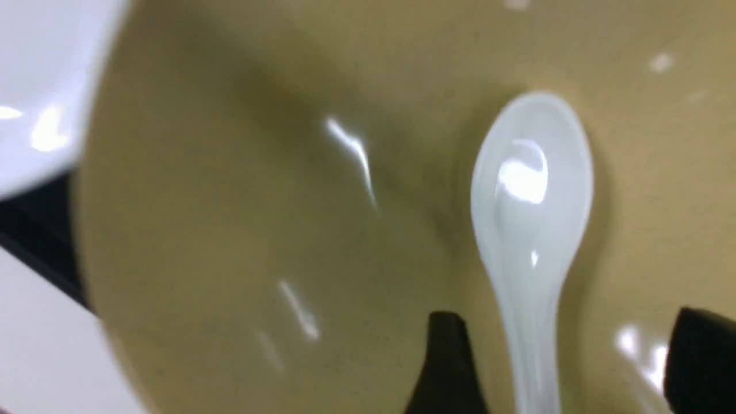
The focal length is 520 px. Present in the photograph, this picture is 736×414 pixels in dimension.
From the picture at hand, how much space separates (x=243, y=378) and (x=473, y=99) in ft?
0.425

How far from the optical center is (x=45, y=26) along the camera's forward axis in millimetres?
189

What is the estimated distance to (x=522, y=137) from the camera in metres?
0.196

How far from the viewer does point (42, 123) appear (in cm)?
19.6

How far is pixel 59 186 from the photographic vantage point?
0.708 ft

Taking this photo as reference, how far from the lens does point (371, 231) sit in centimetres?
20.2

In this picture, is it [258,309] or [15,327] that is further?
[15,327]

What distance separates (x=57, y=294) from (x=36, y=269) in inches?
0.61

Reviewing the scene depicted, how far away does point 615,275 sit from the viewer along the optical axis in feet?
0.705

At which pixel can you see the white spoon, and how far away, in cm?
(532, 190), 20.1 cm

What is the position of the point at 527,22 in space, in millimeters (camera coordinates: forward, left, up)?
(184, -52, 68)

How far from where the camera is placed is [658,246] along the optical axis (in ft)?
0.681

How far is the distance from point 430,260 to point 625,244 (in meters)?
0.079

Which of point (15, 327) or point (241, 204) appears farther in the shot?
point (15, 327)

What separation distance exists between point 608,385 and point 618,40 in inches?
5.50

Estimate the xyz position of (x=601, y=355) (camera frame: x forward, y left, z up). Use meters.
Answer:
(0.223, -0.095, -0.059)

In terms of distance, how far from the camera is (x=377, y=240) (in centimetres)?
20.3
